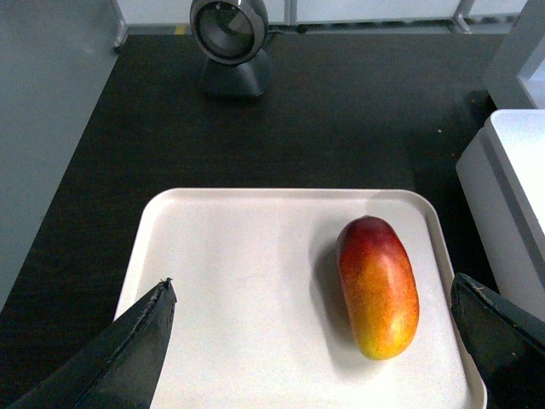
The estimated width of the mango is 5.7 cm.
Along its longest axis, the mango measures 11.4 cm.
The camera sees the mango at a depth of 26.0 cm.
